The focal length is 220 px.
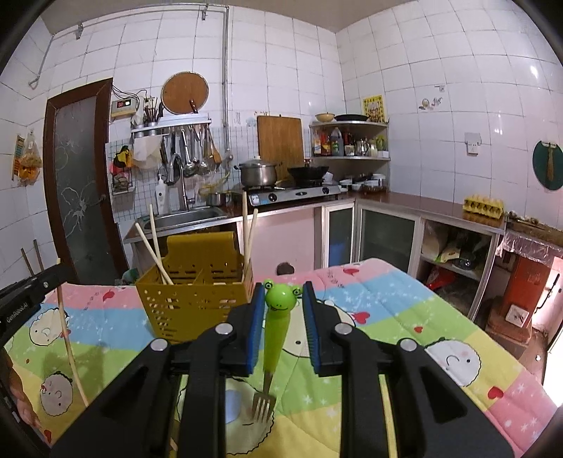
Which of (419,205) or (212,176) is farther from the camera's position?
(212,176)

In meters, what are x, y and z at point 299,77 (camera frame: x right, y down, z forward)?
(0.171, -1.489, 1.712)

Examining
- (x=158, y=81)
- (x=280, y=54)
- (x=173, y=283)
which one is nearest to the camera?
(x=173, y=283)

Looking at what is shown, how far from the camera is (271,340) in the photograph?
120mm

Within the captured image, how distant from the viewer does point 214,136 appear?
4.868 feet

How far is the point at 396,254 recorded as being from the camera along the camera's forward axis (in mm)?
1341

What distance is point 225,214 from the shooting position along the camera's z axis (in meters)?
1.188

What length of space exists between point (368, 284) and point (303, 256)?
1.118m

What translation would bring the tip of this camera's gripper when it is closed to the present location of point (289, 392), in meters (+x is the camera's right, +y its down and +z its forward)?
(0.007, 0.157, 0.079)

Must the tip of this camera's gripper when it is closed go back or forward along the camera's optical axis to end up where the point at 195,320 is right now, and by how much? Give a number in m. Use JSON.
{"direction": "forward", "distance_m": 0.116}

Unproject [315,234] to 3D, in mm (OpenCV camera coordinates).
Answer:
(232, 19, 1510)

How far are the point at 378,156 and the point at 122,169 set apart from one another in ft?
6.699

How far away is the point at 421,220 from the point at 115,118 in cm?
217.3

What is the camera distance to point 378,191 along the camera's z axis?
180.7 cm

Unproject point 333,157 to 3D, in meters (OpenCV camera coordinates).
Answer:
(0.459, -0.658, 1.826)

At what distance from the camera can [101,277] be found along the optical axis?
1.258 meters

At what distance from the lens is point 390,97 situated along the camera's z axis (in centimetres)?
155.6

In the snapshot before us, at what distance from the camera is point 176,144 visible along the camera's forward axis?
1.303 metres

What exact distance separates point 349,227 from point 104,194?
1867mm

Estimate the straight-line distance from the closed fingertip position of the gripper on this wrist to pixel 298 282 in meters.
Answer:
0.324

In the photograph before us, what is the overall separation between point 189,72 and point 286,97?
89.1 centimetres

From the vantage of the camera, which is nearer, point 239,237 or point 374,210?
point 239,237

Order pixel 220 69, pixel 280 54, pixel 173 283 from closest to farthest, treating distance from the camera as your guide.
1. pixel 173 283
2. pixel 220 69
3. pixel 280 54

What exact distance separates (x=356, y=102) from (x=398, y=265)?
5.581 feet

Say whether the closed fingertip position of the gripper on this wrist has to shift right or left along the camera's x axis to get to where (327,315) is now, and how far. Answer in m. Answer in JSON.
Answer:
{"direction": "right", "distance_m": 0.019}

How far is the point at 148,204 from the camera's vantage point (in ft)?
4.462

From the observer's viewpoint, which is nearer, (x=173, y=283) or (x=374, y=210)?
(x=173, y=283)
